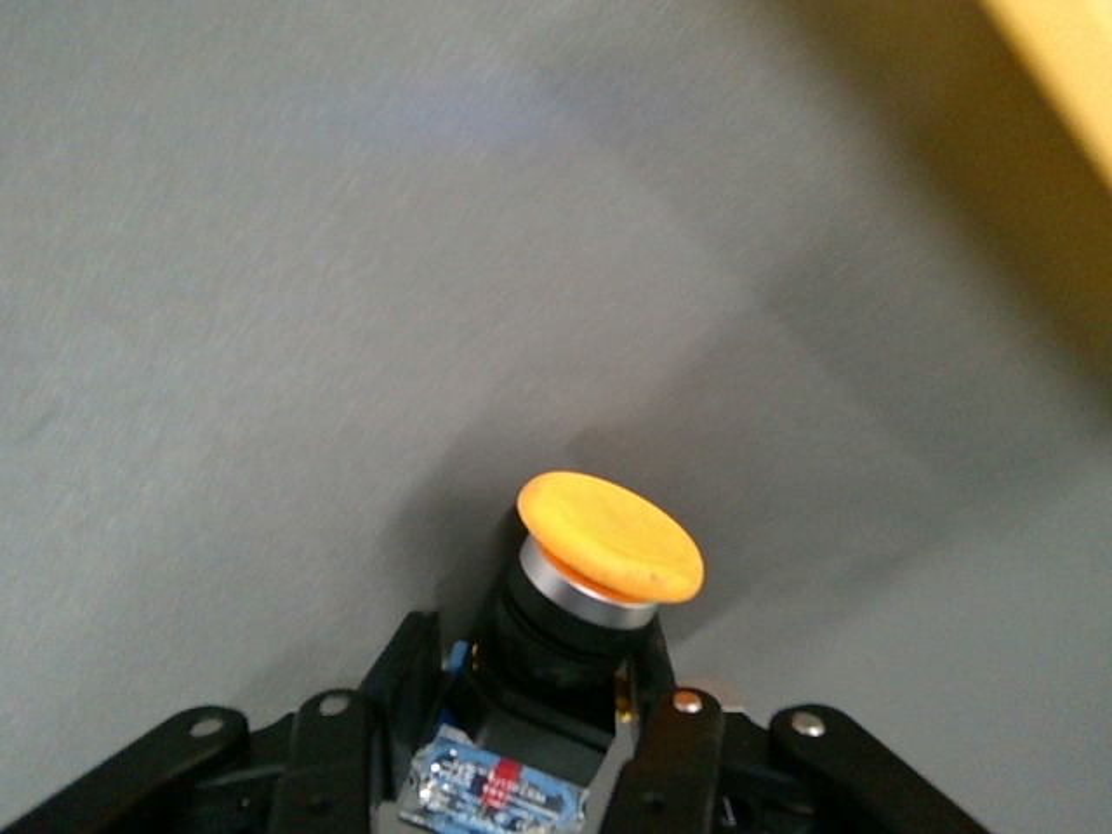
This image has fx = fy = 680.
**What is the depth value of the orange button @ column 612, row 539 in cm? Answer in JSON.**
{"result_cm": 12.7}

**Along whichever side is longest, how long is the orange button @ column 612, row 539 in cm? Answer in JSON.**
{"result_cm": 3.9}

